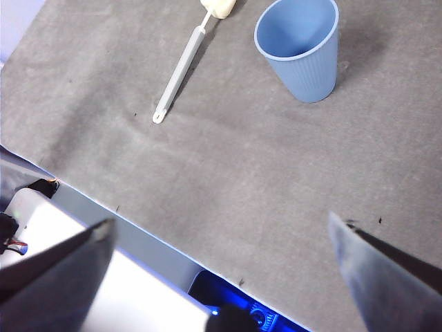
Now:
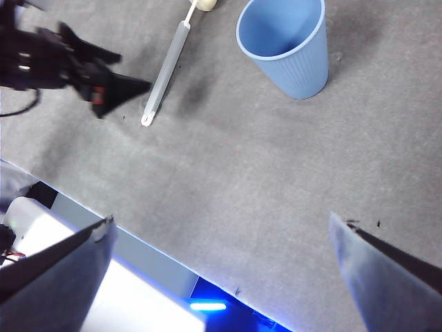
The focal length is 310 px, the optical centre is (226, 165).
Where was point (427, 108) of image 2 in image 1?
[428, 115]
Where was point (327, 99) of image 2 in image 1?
[334, 103]
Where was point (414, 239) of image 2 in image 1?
[414, 235]
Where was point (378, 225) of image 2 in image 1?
[380, 221]
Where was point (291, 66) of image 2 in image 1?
[305, 68]
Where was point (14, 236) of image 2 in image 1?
[17, 225]
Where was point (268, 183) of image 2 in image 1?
[275, 180]
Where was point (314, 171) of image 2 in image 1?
[320, 170]
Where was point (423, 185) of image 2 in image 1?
[422, 185]
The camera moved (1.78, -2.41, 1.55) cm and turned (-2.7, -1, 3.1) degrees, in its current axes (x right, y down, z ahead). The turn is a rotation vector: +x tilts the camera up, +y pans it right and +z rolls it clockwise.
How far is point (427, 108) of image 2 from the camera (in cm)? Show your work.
Match in image 1: (428, 115)
Lens distortion: small
Without the rotation = (428, 115) rotated by (2.7, 1, -3.1) degrees = (434, 88)
Shift in y = 88 - 108 = -20 px
Pixels from centre = 88 - 165 = -77 px
Depth = (focal length * move down - pixels from centre * move ahead) / shift = (310 * (-2.41) - (-77) * 1.55) / (-20) = (-747.1 - (-119.35)) / (-20) = -627.75 / (-20) = 31.4 cm
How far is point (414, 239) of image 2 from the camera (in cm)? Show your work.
Match in image 1: (414, 235)
Lens distortion: small
Without the rotation = (414, 235) rotated by (2.7, 1, -3.1) degrees = (423, 210)
Shift in y = 210 - 239 = -29 px
Pixels from centre = 210 - 165 = 45 px
Depth = (focal length * move down - pixels from centre * move ahead) / shift = (310 * (-2.41) - 45 * 1.55) / (-29) = (-747.1 - 69.75) / (-29) = -816.85 / (-29) = 28.2 cm
